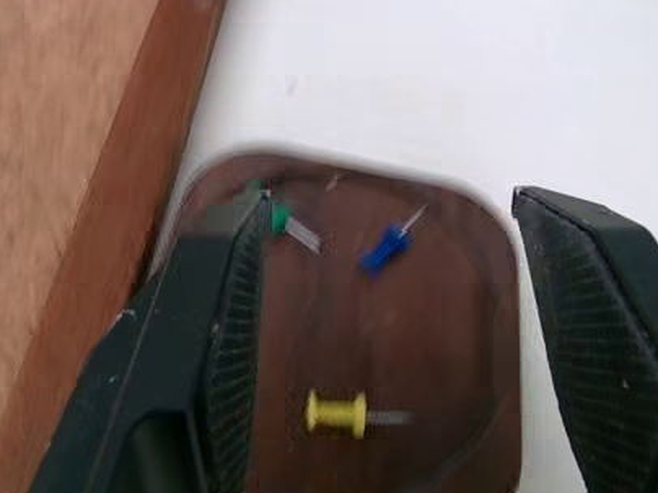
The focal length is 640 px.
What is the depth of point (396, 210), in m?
0.182
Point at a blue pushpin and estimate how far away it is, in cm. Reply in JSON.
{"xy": [396, 238], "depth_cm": 17.8}
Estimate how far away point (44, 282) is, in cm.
15.1
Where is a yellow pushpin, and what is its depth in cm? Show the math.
Location: (339, 414)
Endpoints: (305, 412), (409, 418)
Span in pixels = sqrt((409 - 305)^2 + (418 - 412)^2) = 104 px
Real span ≈ 2.5 cm
Depth = focal length * real span / span in pixels = 640 * 2.5 / 104 = 15.4 cm
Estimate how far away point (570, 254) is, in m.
0.080
